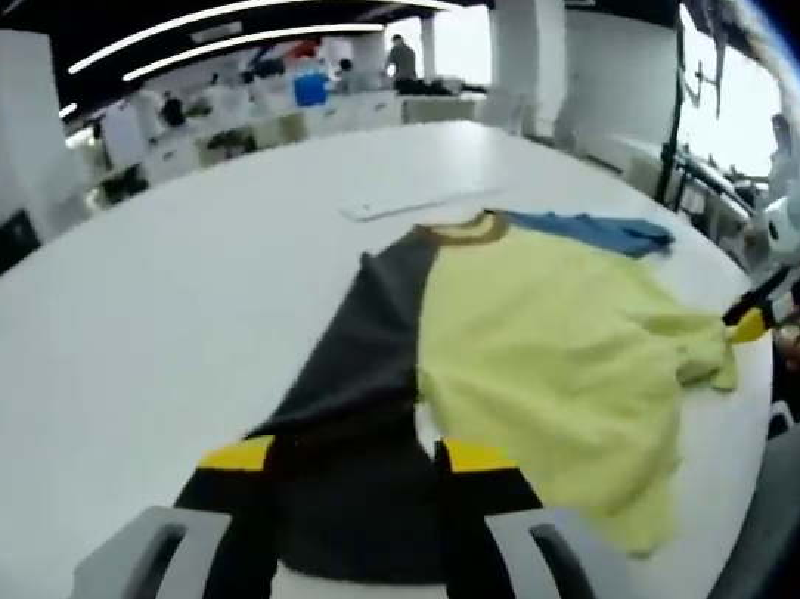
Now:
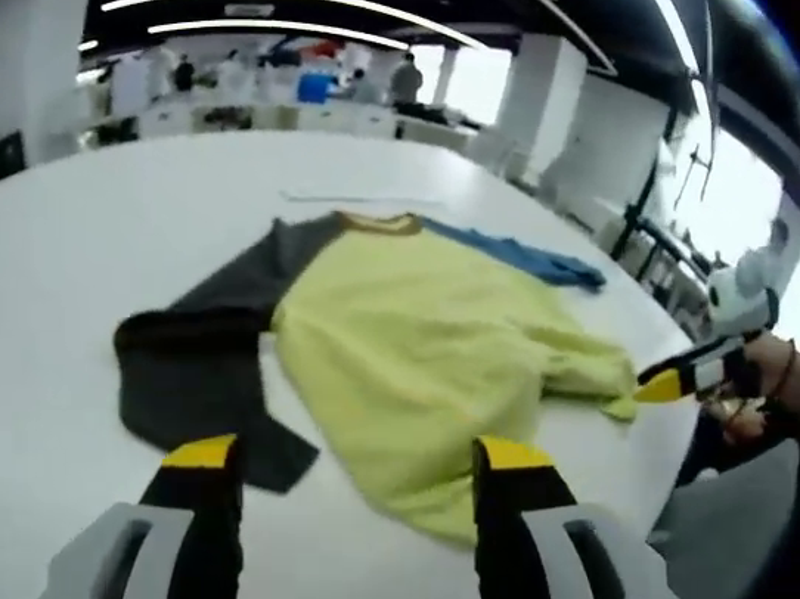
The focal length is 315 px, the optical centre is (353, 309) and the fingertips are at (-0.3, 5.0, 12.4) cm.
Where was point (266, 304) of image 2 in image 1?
[408, 371]
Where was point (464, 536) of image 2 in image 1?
[647, 550]
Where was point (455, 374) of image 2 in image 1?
[615, 399]
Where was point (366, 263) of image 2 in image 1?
[475, 285]
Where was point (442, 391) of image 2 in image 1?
[607, 421]
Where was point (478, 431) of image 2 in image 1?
[653, 456]
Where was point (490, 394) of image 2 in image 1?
[655, 416]
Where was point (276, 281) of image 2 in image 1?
[403, 336]
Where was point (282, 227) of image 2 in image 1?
[373, 263]
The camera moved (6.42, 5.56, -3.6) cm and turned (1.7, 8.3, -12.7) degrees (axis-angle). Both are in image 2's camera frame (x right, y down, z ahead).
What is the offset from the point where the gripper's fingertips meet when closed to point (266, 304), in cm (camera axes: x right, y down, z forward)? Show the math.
In image 1: (408, 371)
Lens distortion: small
Corrected for the turn = (408, 371) rotated by (-1.7, -8.3, 12.7) degrees = (347, 385)
Disparity in x = 347 − 266 = 81 px
Pixels from centre = 347 − 353 = -6 px
Depth = (focal length × move right − pixels from centre × move ahead) ÷ disparity = (315 × 6.42 − (-6) × (-3.6)) ÷ 81 = (2022.3 − 21.6) ÷ 81 = 2000.7 ÷ 81 = 24.7 cm
Right of the camera ≈ -7.1 cm
Down from the camera ≈ -0.4 cm
From the fingertips = (right, down, depth) − fingertips = (-7.1, -0.4, 24.7) − (-0.3, 5.0, 12.4) = (-6.8, -5.4, 12.3) cm
Between the fingers? no
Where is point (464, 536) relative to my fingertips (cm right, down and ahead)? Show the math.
In image 1: (647, 550)
Lens distortion: too large to triangulate
Depth by eye ≈ 13.7 cm
Right of the camera ≈ 6.3 cm
Down from the camera ≈ 13.0 cm
From the fingertips = (right, down, depth) − fingertips = (6.3, 13.0, 13.7) − (-0.3, 5.0, 12.4) = (6.6, 8.0, 1.3) cm
Between the fingers? no
